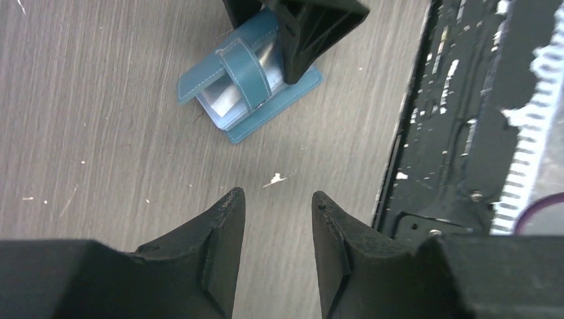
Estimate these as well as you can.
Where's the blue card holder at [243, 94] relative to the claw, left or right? left
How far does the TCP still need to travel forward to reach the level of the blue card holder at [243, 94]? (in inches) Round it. approx. 3 inches
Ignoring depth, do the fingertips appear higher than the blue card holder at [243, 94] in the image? no
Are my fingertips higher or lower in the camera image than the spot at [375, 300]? higher
